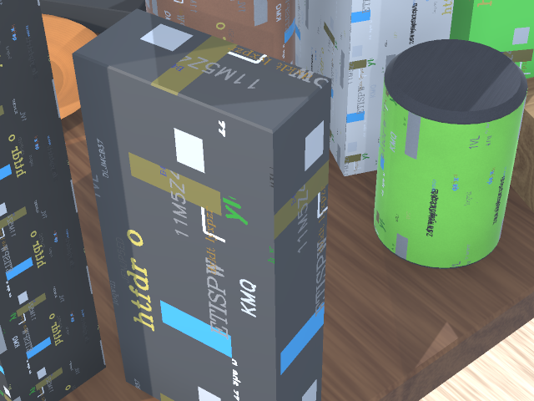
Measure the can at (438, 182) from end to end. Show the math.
Physical size ≈ 12.6 cm
Edges: (425, 267), (462, 40)
Size in pixels = sqrt((462 - 425)^2 + (267 - 40)^2) = 230 px
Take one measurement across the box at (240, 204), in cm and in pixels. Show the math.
Physical size ≈ 10.1 cm
Edges: (97, 204), (327, 204)
Size in pixels = 327 - 97 = 230 px
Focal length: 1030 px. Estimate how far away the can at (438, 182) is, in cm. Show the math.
Distance from the camera = focal length * physical size / size in pixels = 1030 * 12.6 / 230 = 56.4 cm
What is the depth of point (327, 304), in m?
0.563
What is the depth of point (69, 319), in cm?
49.2
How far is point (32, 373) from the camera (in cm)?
49.0
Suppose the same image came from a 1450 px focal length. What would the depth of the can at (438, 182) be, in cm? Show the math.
Distance from the camera = focal length * physical size / size in pixels = 1450 * 12.6 / 230 = 79.4 cm
